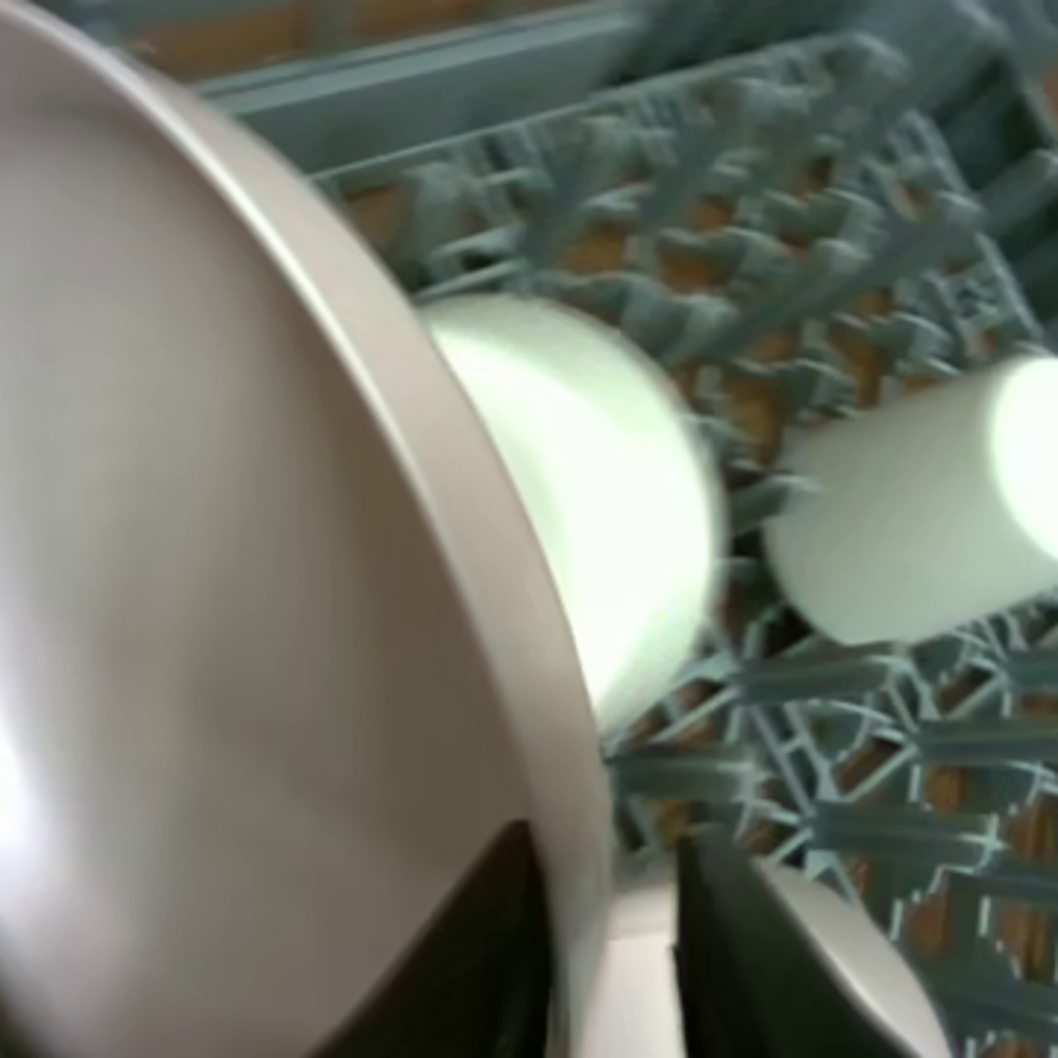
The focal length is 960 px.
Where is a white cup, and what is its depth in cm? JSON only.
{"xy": [977, 498], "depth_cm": 23.9}
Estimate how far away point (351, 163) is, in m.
0.30
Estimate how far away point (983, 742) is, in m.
0.31
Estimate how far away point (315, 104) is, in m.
0.26
